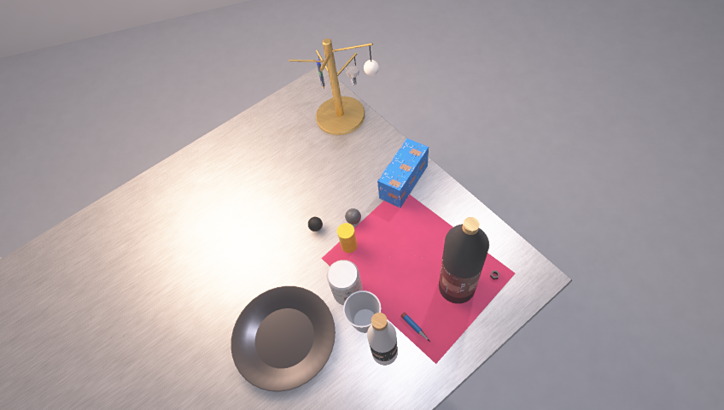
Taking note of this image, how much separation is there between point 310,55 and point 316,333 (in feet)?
6.765

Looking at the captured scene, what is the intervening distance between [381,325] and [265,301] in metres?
0.386

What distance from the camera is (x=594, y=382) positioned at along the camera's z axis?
1.699 meters

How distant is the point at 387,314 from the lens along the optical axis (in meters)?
1.105

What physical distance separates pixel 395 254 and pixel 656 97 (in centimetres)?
195.8

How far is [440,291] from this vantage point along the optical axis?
1.120 meters

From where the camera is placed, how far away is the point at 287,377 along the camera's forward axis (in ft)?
3.406

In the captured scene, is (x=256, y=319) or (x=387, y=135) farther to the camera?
(x=387, y=135)

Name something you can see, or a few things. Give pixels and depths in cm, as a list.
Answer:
- ball (315,224): 121.0 cm
- box (403,172): 120.8 cm
- plate (283,338): 109.3 cm
- bottle (463,260): 90.6 cm

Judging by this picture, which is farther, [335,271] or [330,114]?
[330,114]

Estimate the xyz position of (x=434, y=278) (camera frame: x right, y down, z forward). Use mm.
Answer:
(179, 179, 1142)

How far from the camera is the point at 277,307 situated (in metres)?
1.133

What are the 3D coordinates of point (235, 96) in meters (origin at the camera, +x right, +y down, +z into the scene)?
(-0.718, -0.612, 2.633)

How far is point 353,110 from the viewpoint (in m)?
1.438

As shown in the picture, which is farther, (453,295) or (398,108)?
(398,108)

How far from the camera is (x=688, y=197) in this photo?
2055 mm

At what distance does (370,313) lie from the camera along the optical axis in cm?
110.6

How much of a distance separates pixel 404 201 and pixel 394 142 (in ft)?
0.701
